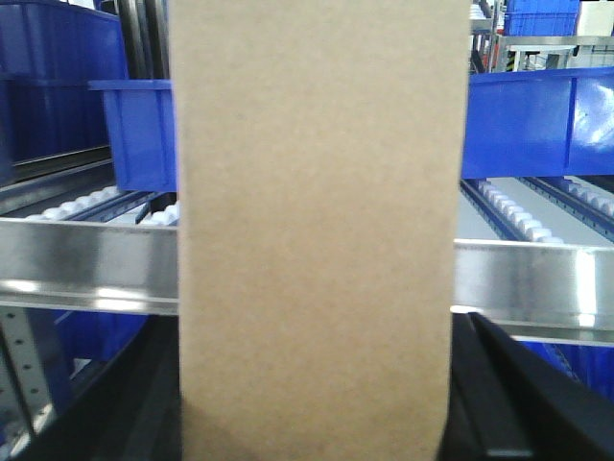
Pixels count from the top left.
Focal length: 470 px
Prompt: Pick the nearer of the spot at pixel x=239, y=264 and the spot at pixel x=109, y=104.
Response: the spot at pixel x=239, y=264

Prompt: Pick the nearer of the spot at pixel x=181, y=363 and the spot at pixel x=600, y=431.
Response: the spot at pixel x=600, y=431

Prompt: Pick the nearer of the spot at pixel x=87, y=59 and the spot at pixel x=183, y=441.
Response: the spot at pixel x=183, y=441

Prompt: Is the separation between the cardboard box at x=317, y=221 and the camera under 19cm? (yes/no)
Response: yes

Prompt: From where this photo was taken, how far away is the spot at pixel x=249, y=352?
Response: 8.2cm

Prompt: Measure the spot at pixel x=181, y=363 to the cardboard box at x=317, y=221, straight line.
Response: 3.5cm

